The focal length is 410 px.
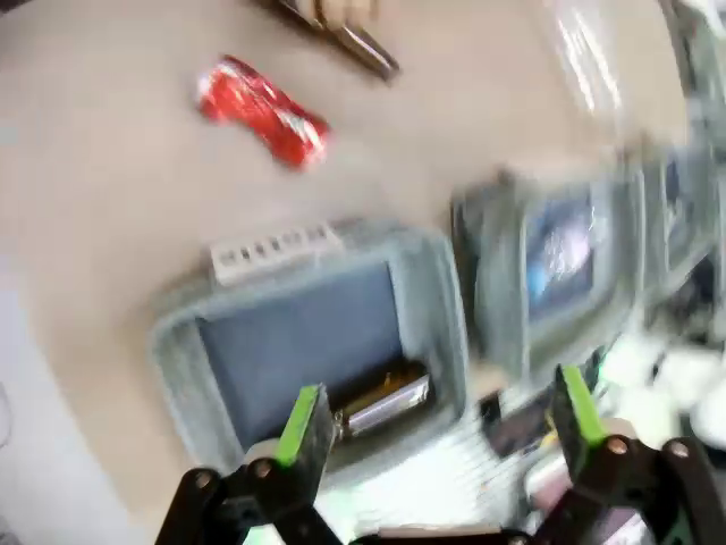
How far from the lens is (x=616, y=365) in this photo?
2.697 feet

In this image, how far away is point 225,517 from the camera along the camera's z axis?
8.9 centimetres

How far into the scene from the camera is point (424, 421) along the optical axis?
0.447 m

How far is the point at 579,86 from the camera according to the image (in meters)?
0.528

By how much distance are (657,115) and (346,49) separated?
67.1cm

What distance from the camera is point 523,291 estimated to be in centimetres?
39.7

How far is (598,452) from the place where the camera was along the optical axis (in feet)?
0.285

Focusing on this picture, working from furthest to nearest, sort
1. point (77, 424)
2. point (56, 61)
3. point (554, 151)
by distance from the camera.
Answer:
point (554, 151), point (77, 424), point (56, 61)

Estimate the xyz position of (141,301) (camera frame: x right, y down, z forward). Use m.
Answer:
(-0.211, 0.022, 0.353)

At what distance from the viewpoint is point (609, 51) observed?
1.805 feet

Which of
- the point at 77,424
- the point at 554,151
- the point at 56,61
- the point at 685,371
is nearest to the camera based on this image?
the point at 56,61

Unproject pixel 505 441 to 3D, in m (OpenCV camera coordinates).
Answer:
(0.253, 0.289, 0.663)

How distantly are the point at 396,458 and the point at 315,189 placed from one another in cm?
29.4

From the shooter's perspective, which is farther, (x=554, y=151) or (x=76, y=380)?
(x=554, y=151)

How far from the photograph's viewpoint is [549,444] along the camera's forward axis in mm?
857

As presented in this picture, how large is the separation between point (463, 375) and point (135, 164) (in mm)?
395

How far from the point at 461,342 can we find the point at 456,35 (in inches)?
14.30

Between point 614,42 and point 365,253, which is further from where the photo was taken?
point 614,42

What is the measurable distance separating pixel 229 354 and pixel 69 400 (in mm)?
183

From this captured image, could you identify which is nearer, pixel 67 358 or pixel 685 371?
pixel 67 358

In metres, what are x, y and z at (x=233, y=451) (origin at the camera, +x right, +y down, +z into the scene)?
(-0.139, 0.185, 0.401)

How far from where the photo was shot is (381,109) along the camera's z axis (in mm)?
415

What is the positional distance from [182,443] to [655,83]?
100.8cm
